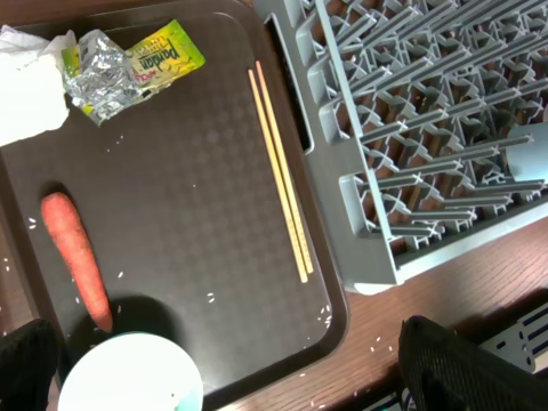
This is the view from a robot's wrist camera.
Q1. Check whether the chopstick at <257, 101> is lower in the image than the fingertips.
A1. no

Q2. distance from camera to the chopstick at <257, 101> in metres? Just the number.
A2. 0.401

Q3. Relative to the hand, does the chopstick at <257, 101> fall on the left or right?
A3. right

